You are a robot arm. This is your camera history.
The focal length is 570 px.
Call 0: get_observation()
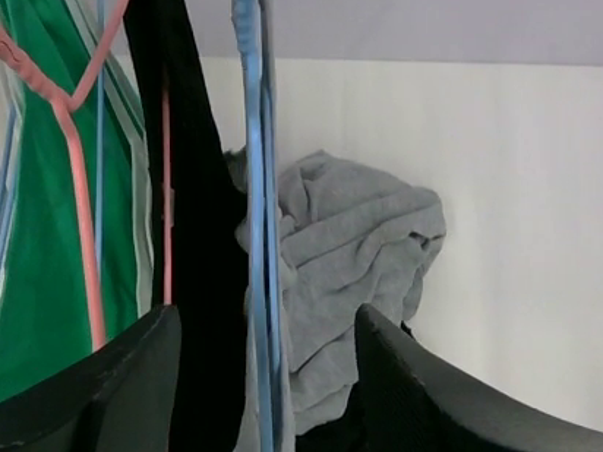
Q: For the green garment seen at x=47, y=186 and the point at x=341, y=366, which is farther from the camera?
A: the point at x=341, y=366
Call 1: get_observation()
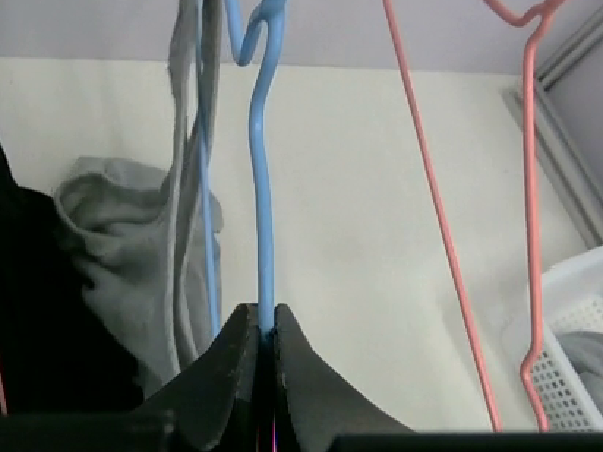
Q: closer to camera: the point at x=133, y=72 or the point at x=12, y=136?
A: the point at x=12, y=136
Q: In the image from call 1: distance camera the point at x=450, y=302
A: 0.690 meters
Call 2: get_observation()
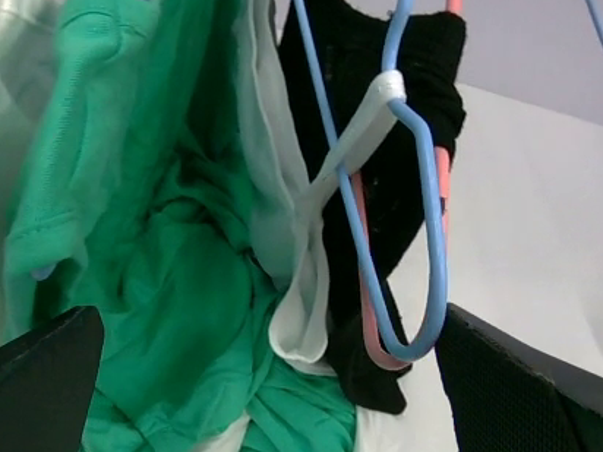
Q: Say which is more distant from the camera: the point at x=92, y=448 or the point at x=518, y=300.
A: the point at x=518, y=300
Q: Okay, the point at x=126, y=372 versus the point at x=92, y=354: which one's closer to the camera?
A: the point at x=92, y=354
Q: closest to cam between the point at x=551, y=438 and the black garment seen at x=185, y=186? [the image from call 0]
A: the point at x=551, y=438
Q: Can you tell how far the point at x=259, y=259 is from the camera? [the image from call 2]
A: 0.362 meters
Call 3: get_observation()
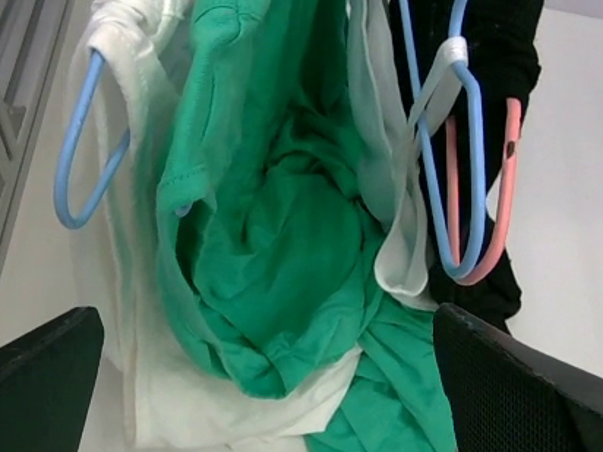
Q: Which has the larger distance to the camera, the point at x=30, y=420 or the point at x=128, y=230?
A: the point at x=128, y=230
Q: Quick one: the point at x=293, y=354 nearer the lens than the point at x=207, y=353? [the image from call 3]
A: no
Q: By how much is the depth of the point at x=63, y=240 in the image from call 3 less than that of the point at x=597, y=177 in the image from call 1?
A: 0.427 meters
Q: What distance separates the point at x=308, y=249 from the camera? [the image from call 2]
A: 0.280 meters
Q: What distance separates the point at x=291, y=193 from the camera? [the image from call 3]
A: 0.417 meters
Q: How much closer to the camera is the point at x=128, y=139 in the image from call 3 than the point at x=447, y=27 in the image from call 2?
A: 0.037 meters
